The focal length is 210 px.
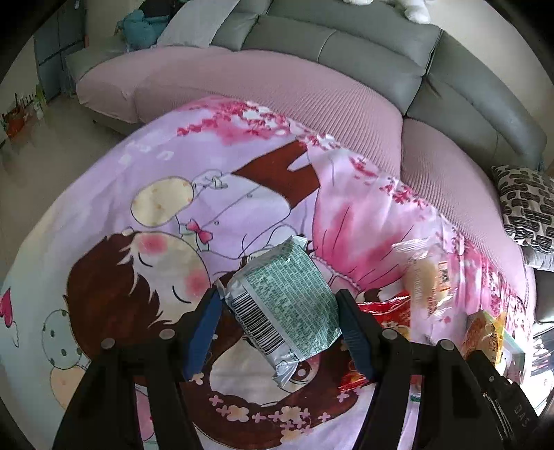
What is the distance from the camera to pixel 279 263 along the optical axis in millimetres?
108

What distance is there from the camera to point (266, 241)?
19.2 cm

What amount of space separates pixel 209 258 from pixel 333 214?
0.135 m

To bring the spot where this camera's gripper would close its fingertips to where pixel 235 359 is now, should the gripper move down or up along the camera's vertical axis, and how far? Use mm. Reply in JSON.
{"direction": "down", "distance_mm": 61}

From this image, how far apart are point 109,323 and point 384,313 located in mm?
228

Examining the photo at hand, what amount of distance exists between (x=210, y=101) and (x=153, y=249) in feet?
0.965

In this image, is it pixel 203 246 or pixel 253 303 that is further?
pixel 203 246

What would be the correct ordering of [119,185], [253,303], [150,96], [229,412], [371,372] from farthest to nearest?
1. [150,96]
2. [119,185]
3. [229,412]
4. [253,303]
5. [371,372]

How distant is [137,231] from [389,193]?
31.4cm

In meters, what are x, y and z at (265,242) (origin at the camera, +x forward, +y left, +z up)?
(0.191, 0.010, -0.003)

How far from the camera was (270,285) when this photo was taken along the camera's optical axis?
4.07 inches

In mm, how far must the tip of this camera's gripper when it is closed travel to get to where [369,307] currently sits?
76

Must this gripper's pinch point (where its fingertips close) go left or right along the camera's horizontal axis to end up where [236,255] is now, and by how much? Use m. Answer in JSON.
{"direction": "left", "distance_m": 0.034}

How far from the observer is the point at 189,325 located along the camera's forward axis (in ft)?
0.258

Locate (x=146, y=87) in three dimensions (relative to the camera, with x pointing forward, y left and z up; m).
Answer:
(0.433, 0.393, 0.460)

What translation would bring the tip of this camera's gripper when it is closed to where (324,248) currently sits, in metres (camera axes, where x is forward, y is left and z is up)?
(0.073, -0.047, 0.025)

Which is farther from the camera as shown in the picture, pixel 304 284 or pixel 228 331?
pixel 228 331

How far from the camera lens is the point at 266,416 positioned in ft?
0.411

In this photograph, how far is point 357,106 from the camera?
1.487 ft

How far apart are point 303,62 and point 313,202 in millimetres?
712

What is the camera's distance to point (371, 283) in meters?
0.198

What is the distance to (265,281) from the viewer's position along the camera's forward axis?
104mm

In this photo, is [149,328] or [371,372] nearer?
[371,372]

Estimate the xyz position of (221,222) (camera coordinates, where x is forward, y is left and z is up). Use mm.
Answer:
(190, 50, 15)

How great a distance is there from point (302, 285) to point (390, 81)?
2.949 feet

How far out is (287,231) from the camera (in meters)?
0.201

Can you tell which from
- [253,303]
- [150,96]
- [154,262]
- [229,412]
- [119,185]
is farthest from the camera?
[150,96]
